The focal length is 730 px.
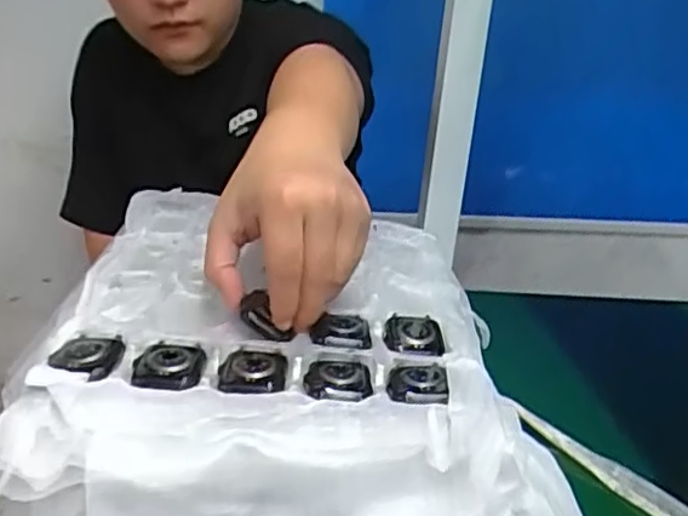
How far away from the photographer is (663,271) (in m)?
1.49

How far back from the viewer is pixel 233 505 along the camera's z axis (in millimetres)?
386

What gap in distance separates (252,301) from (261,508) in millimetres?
126

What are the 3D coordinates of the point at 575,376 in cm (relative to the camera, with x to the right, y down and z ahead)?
(31.2, 15.9, 98.8)

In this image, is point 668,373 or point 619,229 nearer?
point 668,373

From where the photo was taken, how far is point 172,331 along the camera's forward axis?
0.45m

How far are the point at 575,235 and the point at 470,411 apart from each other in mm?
1120

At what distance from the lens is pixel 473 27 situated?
0.69m

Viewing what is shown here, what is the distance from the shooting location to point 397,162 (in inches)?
44.96

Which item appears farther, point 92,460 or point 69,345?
point 69,345

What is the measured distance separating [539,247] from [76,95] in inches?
36.02

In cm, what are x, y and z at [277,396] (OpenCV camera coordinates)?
(-3.6, 7.5, 39.8)

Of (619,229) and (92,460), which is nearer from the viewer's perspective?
(92,460)

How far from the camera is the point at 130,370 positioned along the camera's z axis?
42.1cm

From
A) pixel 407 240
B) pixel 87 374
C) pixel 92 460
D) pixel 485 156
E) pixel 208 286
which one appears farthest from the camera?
pixel 485 156

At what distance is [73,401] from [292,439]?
11.8 centimetres

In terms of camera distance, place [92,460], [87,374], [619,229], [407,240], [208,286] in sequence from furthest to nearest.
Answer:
[619,229] > [407,240] > [208,286] > [87,374] > [92,460]

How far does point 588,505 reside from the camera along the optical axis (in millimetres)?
558

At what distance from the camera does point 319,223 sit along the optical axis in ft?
1.39

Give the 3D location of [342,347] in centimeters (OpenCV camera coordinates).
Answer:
(-0.1, 5.4, 44.7)

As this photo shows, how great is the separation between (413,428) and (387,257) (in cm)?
19.5

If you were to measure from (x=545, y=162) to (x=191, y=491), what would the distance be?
45.95 inches

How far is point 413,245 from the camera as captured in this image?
60.1 cm
